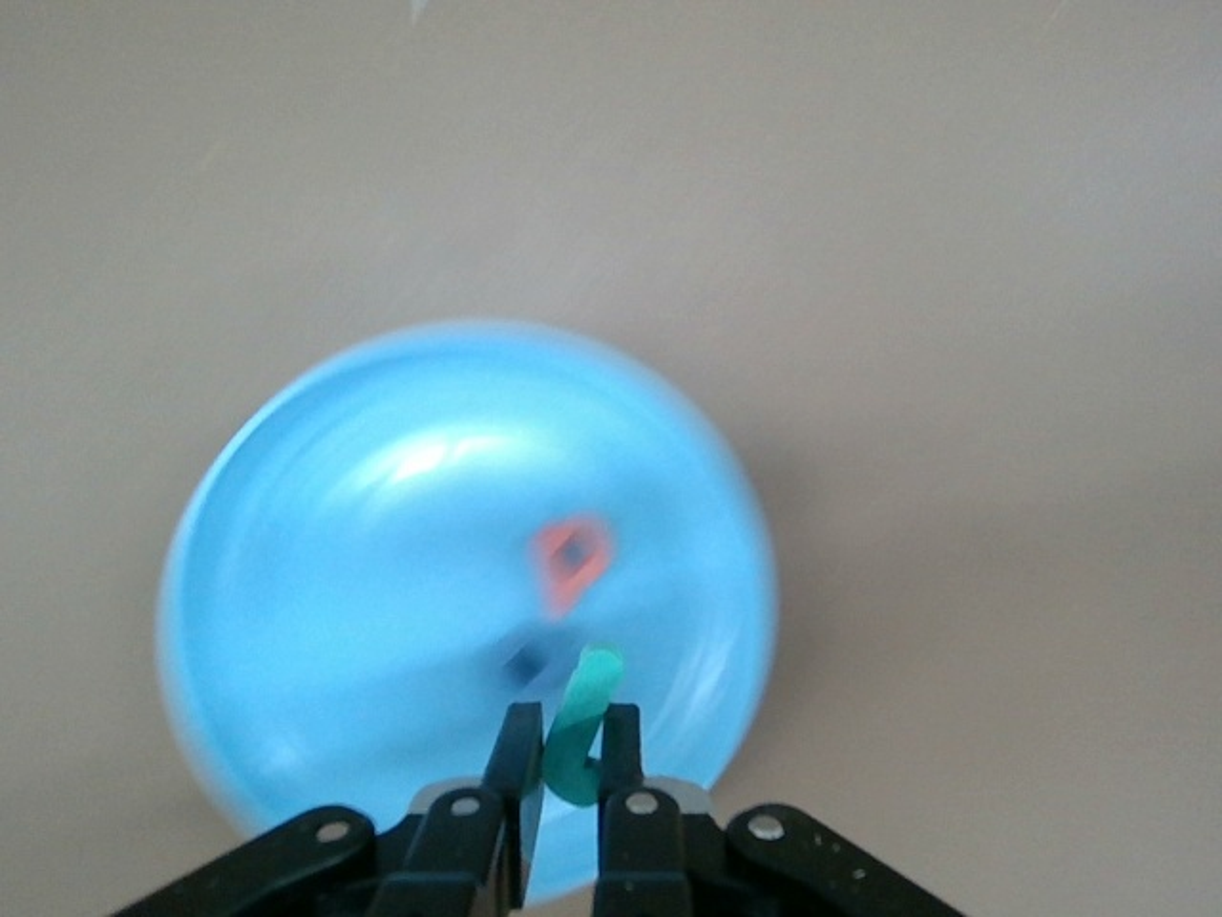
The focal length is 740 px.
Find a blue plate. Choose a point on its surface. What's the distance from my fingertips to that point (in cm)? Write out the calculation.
Where the fingertips would meet: pixel (570, 746), depth ≈ 16.4 cm
Blue plate: pixel (464, 505), depth ≈ 25.9 cm
Ahead = object depth − fingertip depth = 25.9 − 16.4 = 9.5 cm
Right of the fingertips ≈ -4.3 cm
Down from the fingertips ≈ -4.9 cm
Straight-line distance = √(ahead² + right² + down²) = √(9.5² + (-4.3)² + (-4.9)²) = 11.5 cm
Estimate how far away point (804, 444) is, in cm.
27.8
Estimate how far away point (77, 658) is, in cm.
25.4
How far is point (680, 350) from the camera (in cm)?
26.9
